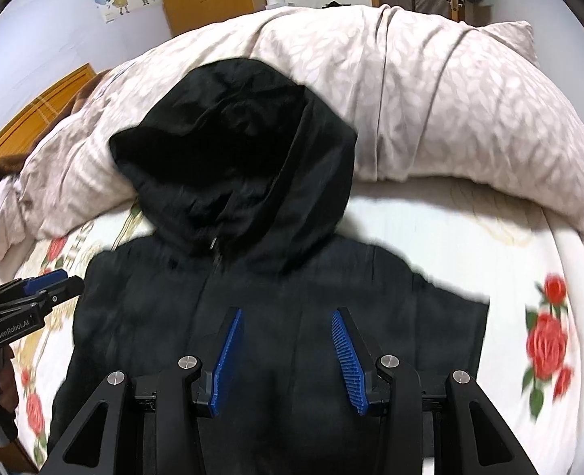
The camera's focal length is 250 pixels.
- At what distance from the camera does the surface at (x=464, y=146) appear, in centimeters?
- approximately 24.9cm
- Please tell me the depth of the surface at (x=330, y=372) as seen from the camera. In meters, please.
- approximately 0.177m
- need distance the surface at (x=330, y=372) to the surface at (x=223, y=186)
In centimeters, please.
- approximately 27.4cm
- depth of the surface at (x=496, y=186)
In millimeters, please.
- approximately 282mm
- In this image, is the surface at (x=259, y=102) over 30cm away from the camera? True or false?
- false
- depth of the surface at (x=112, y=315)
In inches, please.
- approximately 9.5in
